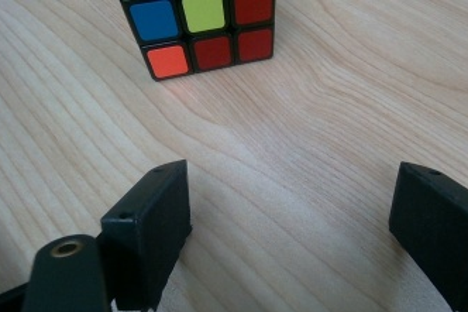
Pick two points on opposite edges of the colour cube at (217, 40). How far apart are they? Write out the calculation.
Actual span ≈ 5.3 cm
Opposite edges: (137, 40), (272, 40)
Apparent span = 272 - 137 = 135 px
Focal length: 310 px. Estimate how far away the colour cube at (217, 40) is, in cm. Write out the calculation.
Distance = focal length · actual span / apparent span = 310 · 5.3 / 135 = 12.2 cm
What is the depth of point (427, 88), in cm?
13.4
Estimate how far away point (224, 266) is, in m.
0.10
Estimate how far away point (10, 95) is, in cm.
13.3
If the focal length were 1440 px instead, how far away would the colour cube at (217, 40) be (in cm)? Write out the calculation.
Distance = focal length · actual span / apparent span = 1440 · 5.3 / 135 = 56.5 cm
